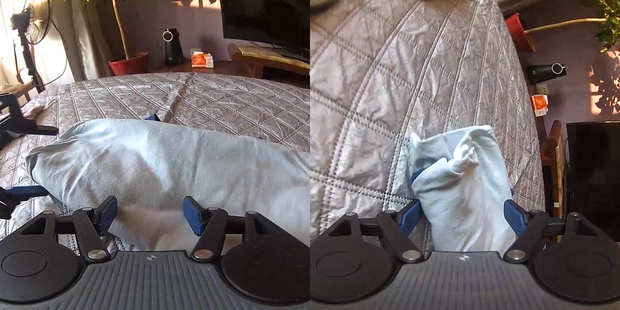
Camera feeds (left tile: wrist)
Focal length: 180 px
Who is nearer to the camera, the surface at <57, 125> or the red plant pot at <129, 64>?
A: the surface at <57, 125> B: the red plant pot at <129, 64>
A
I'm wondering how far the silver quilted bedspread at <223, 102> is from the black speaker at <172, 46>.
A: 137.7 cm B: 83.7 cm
B
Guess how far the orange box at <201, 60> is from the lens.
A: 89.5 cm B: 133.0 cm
A
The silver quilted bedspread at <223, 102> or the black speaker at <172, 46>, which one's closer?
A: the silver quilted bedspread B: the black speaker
A
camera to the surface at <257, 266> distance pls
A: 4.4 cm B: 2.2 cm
A
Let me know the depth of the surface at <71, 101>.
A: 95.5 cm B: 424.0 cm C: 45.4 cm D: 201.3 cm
C
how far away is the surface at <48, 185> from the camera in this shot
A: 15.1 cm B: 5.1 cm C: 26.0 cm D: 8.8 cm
A
